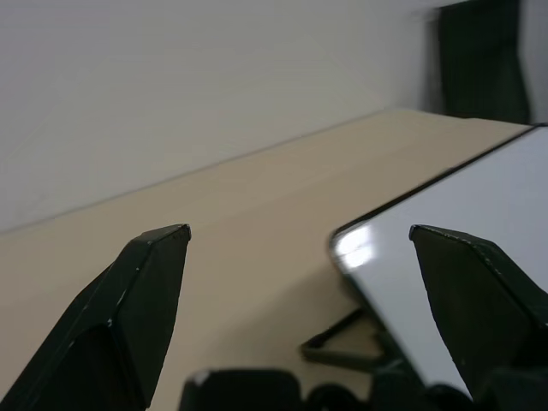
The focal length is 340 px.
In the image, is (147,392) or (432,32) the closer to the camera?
(147,392)

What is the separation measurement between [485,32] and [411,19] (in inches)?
9.15

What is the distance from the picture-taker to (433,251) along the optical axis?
0.092 meters

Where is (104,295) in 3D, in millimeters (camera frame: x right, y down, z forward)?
(-32, 17, 63)

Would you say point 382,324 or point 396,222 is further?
point 396,222

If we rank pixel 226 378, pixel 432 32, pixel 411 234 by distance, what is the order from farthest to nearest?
pixel 432 32, pixel 411 234, pixel 226 378

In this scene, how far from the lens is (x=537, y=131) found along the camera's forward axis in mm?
297

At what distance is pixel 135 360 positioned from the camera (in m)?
0.065

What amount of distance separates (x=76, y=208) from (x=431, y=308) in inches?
21.18

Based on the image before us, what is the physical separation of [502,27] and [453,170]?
87.4 cm

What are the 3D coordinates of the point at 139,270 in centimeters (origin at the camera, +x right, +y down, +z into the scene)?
(-2.7, 1.3, 6.8)

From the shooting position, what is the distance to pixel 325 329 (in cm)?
28.1

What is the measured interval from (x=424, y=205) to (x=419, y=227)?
137mm

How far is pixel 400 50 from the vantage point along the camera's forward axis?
2.548 feet

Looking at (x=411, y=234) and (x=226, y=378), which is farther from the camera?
(x=411, y=234)

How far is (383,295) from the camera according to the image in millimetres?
187

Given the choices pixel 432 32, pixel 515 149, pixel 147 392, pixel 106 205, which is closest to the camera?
pixel 147 392

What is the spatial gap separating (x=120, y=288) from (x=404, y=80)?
0.878m

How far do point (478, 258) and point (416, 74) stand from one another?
0.868 metres

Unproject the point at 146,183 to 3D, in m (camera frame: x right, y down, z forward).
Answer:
(-0.207, -0.039, 0.545)

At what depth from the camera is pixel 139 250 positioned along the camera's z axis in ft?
0.243

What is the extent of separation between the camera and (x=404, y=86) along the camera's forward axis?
813 millimetres

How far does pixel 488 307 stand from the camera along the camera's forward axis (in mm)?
70
